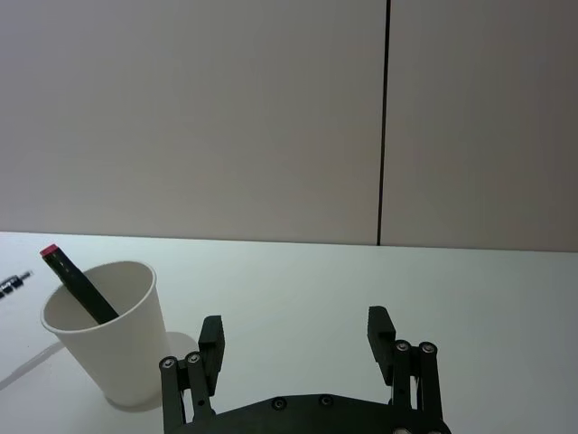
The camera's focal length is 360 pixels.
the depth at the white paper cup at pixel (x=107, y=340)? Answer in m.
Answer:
about 0.272 m
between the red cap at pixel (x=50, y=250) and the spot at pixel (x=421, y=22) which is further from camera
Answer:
the spot at pixel (x=421, y=22)
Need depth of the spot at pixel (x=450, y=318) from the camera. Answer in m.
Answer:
about 0.391 m
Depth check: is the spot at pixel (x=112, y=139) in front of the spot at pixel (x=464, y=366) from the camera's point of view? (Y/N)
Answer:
N
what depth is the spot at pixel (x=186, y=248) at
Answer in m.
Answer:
about 0.544 m
